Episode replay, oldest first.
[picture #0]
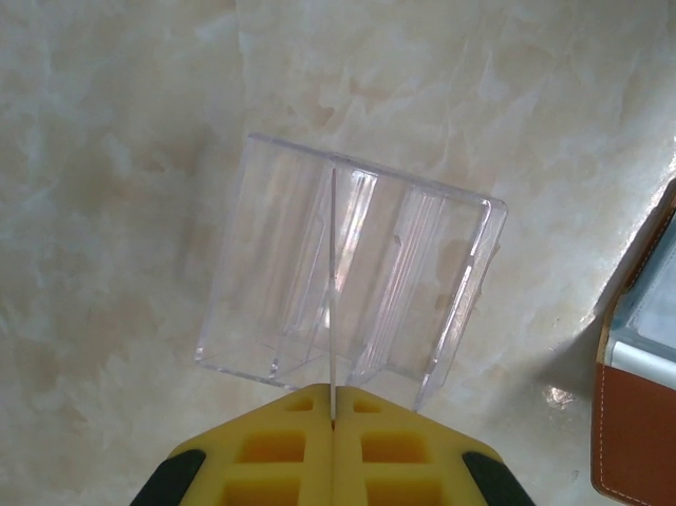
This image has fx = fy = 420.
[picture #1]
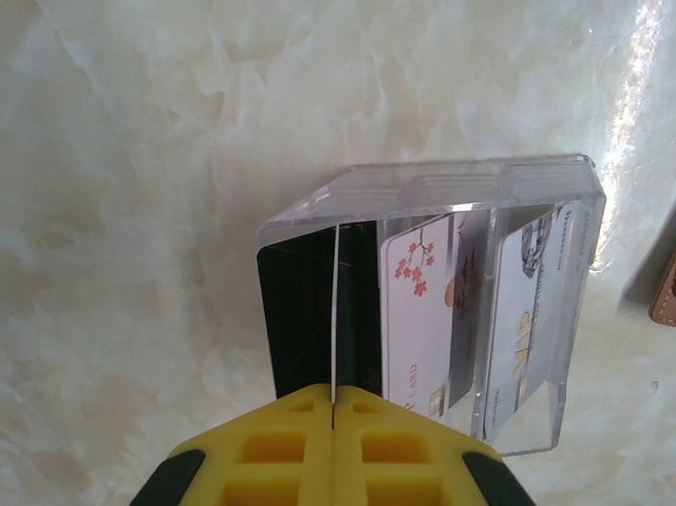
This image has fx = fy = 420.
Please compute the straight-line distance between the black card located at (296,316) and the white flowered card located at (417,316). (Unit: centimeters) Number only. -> 4
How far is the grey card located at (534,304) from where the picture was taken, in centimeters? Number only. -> 15
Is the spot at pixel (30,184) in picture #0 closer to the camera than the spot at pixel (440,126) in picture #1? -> no
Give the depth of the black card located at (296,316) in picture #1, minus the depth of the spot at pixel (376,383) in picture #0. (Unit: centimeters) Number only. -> -11
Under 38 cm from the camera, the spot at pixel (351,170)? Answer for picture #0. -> yes
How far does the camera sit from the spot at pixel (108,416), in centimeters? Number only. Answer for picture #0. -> 27
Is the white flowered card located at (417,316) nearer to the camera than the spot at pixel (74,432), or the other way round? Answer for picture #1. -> white flowered card located at (417,316)
